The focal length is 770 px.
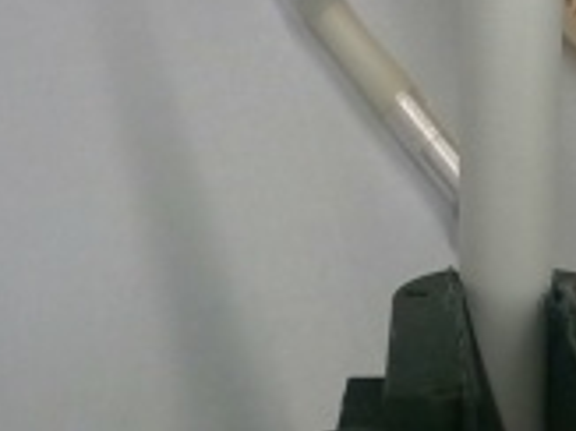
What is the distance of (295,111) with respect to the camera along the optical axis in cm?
20.0

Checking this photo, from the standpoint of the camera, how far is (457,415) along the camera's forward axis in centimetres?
6.8

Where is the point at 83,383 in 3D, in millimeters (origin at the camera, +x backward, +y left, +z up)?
(-172, 43, -36)

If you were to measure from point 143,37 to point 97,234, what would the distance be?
2.14 inches

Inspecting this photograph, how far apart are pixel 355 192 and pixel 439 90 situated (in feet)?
0.127

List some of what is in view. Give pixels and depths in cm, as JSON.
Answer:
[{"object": "white pen", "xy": [510, 136], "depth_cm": 7.9}]

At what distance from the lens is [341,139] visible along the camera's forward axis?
0.648ft

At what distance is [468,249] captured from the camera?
0.282 feet

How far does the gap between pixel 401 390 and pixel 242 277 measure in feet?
0.373

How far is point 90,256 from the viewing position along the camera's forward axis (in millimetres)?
184

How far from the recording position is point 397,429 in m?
0.070

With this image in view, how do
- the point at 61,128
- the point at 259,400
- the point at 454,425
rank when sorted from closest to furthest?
the point at 454,425 → the point at 259,400 → the point at 61,128

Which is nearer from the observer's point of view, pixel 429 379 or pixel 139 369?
pixel 429 379

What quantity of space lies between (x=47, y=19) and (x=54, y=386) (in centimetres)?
9.3

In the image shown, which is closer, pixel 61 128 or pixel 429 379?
pixel 429 379

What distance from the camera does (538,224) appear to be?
8.3 centimetres

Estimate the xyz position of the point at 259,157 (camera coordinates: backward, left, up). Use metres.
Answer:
(-0.195, 0.006, 0.014)

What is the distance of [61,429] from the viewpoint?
16.8cm
